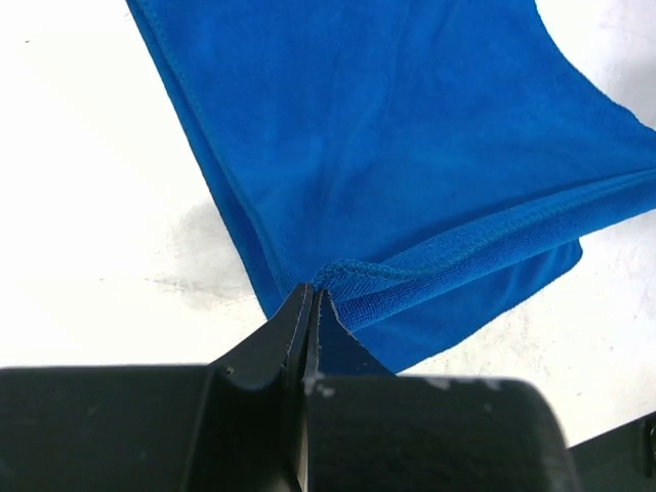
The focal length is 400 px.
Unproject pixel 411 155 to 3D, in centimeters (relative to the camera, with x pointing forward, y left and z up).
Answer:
(29.5, -6.3, 7.0)

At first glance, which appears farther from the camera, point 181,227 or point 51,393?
point 181,227

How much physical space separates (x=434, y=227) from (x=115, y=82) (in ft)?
0.75

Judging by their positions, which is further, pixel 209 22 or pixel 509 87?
pixel 509 87

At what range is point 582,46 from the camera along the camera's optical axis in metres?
0.35

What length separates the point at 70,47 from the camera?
23.7 cm

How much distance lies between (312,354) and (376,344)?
0.24m

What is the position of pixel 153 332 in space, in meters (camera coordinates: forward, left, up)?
(0.273, 0.118, -0.056)

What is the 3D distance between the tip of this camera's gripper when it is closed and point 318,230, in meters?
0.13

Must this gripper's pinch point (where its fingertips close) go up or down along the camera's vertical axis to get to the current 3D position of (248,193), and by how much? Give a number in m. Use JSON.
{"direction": "up", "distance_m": 0.055}

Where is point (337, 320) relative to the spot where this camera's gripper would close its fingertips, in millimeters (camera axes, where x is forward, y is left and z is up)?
(-42, -8, -1)

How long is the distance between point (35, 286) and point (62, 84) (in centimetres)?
12.4

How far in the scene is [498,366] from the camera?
366 millimetres

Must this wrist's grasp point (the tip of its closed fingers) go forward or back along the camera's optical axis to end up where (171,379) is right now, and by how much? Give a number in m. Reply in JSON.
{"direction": "back", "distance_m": 0.117}

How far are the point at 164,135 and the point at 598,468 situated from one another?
527 millimetres

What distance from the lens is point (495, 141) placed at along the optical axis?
1.012ft

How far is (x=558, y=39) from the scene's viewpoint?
1.106ft

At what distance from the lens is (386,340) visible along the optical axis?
0.32 meters

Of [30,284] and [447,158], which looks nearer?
[30,284]

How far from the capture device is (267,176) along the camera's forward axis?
0.27 m

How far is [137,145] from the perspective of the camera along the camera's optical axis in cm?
25.5

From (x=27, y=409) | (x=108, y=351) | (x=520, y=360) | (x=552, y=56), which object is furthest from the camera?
(x=520, y=360)

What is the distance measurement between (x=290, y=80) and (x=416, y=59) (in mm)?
97

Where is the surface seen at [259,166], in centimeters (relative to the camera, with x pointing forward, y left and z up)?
(26.8, 4.4, 5.6)

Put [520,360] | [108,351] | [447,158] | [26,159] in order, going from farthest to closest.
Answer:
[520,360]
[447,158]
[108,351]
[26,159]

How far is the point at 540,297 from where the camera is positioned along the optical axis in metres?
0.37

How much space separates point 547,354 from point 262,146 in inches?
12.80
